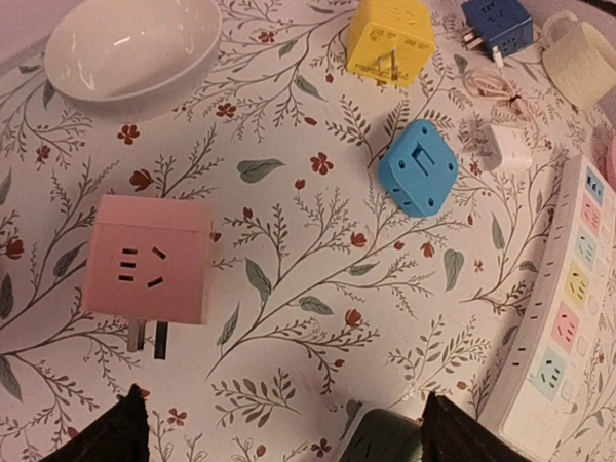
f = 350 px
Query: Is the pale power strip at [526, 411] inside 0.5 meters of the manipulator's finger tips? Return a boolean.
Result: True
